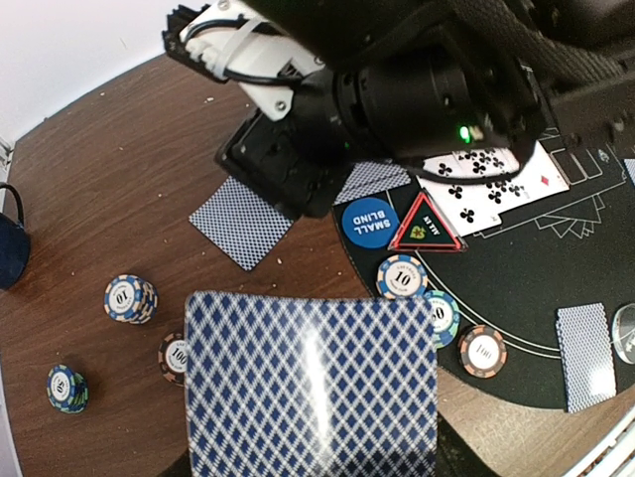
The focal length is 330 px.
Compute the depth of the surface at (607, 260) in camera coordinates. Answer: I'd estimate 26.2 cm.
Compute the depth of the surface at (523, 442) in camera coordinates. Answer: I'd estimate 20.9 cm.
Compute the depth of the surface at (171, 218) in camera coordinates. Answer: I'd estimate 30.4 cm.
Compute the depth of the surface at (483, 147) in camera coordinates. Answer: I'd estimate 11.0 cm.
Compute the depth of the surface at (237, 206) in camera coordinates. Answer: I'd estimate 30.5 cm.
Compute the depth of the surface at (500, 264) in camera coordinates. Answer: I'd estimate 26.8 cm.
